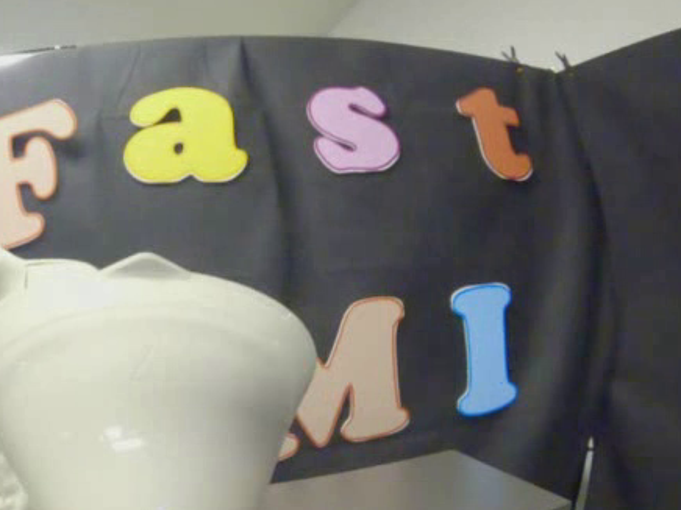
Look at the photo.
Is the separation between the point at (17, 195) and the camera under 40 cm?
No.
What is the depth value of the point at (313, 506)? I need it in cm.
59.7
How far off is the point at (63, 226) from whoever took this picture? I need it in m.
0.821
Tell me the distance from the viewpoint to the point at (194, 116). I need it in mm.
949
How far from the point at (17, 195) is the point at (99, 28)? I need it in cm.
117.7
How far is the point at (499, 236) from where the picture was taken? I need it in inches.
42.3
